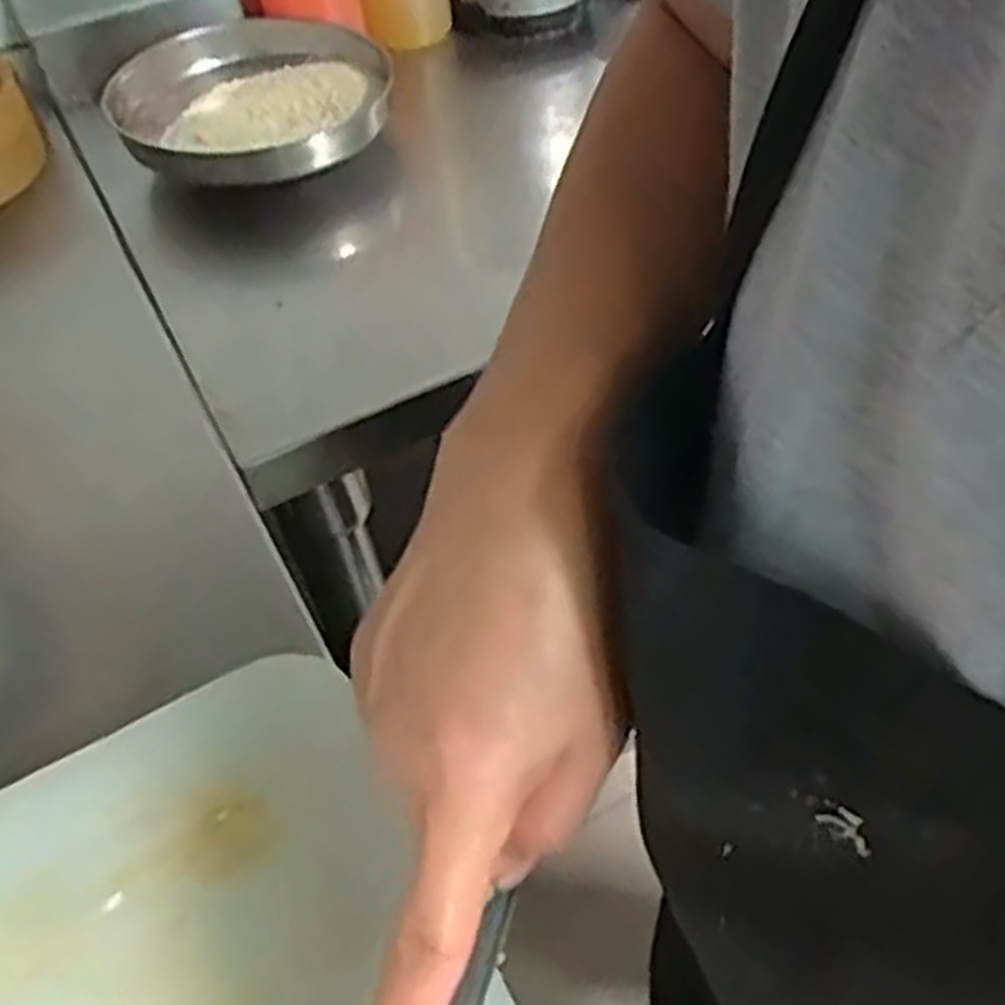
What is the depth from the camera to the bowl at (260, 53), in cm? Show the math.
Opposite edges: (100, 101), (389, 101)
True span across the line of sight ~ 22.0 cm
Span in pixels = 389 - 100 = 289 px
Focal length ~ 1050 px
Depth = focal length * true span / span in pixels = 1050 * 22.0 / 289 = 79.9 cm
